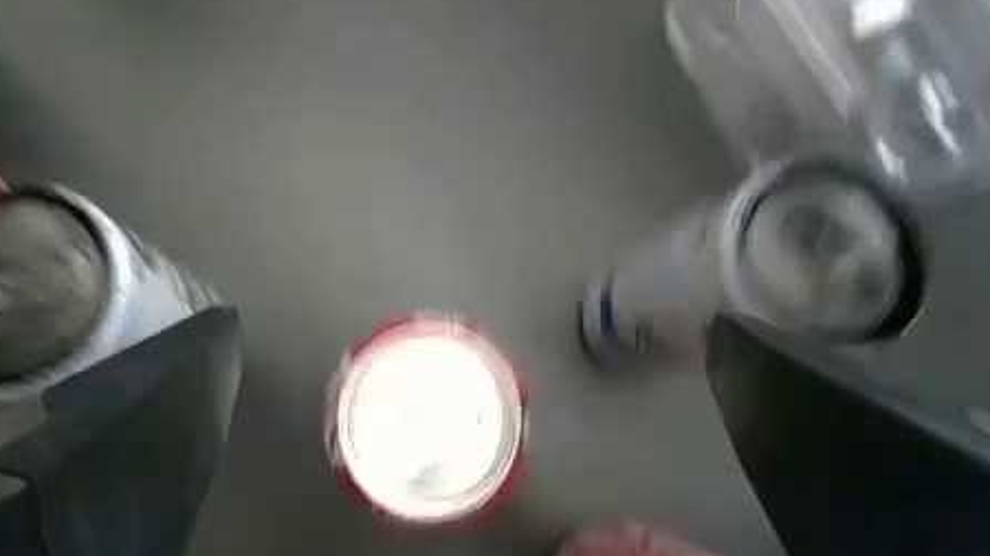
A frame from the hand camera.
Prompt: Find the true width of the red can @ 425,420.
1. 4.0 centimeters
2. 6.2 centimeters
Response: 2. 6.2 centimeters

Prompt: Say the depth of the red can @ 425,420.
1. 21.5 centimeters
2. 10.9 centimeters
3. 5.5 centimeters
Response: 1. 21.5 centimeters

